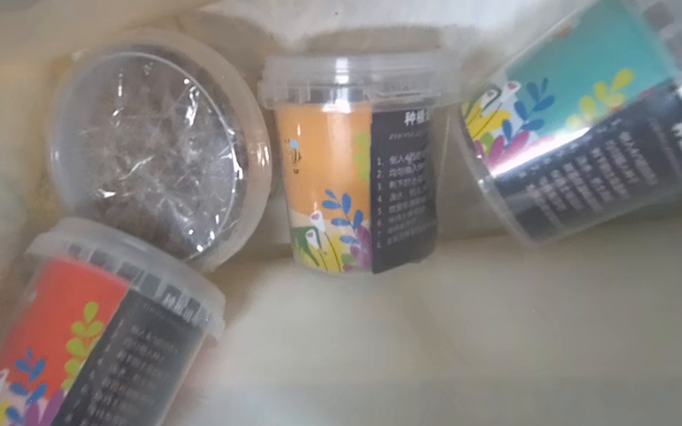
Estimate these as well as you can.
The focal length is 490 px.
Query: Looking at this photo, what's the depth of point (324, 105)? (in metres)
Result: 0.162 metres
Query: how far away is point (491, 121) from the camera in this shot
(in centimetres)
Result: 15.4 centimetres
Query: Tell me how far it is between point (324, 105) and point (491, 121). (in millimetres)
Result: 54 millimetres
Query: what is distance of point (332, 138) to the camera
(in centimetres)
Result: 16.5 centimetres
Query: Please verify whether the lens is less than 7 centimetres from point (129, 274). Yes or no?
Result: No
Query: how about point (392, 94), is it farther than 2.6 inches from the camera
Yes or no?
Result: Yes
